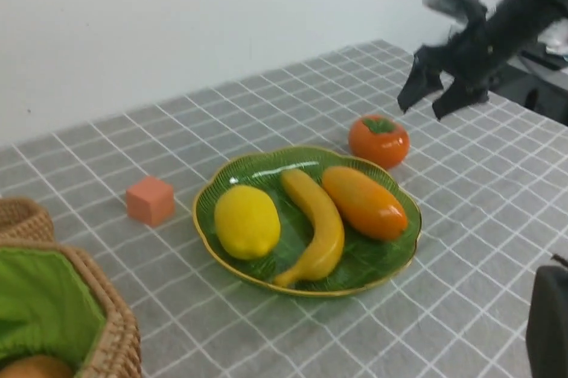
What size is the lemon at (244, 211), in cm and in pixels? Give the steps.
Actual span ≈ 7.9 cm
Edge pixels: (240, 185), (253, 259)
Span in pixels = √((253 - 240)² + (259 - 185)²) = 75 px
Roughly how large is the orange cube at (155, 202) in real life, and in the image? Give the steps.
Actual span ≈ 5.4 cm
Edge pixels: (127, 190), (174, 211)
Span in pixels = √((174 - 127)² + (211 - 190)²) = 51 px
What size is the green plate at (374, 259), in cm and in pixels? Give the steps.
Actual span ≈ 24.4 cm
Edge pixels: (196, 198), (416, 244)
Span in pixels = √((416 - 196)² + (244 - 198)²) = 225 px
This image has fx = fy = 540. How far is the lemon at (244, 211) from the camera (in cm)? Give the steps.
Distance = focal length · actual span / span in pixels = 540 · 7.9 / 75 = 56.9 cm
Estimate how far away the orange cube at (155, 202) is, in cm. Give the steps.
Distance = focal length · actual span / span in pixels = 540 · 5.4 / 51 = 57.2 cm
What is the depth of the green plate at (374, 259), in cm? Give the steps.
Distance = focal length · actual span / span in pixels = 540 · 24.4 / 225 = 58.6 cm
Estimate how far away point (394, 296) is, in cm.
55.7
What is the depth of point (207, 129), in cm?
76.1
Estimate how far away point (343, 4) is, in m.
1.01
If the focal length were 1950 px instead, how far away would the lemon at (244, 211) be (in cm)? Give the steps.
Distance = focal length · actual span / span in pixels = 1950 · 7.9 / 75 = 205.4 cm
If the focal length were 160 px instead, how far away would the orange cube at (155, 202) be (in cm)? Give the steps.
Distance = focal length · actual span / span in pixels = 160 · 5.4 / 51 = 16.9 cm
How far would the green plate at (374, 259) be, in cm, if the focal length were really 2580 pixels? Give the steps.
Distance = focal length · actual span / span in pixels = 2580 · 24.4 / 225 = 279.8 cm
